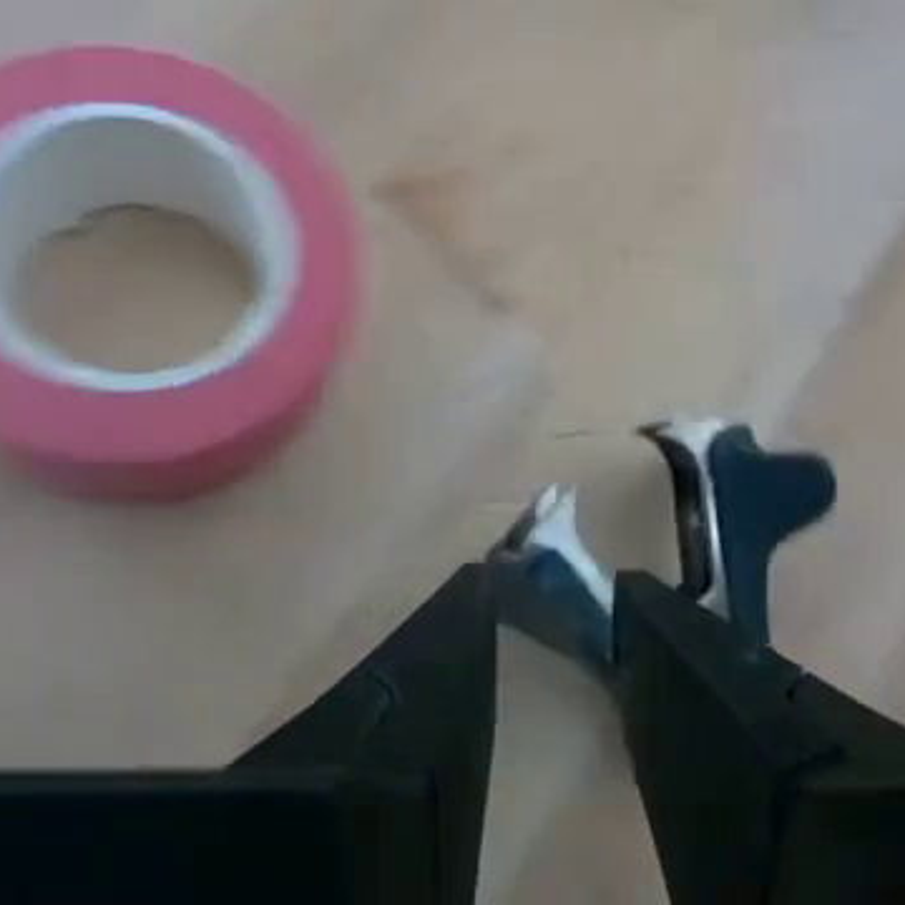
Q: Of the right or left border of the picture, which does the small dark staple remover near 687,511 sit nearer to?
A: right
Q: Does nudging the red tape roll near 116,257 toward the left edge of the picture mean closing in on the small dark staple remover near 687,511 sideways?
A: no
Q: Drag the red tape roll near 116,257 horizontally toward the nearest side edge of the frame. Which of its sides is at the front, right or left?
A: left
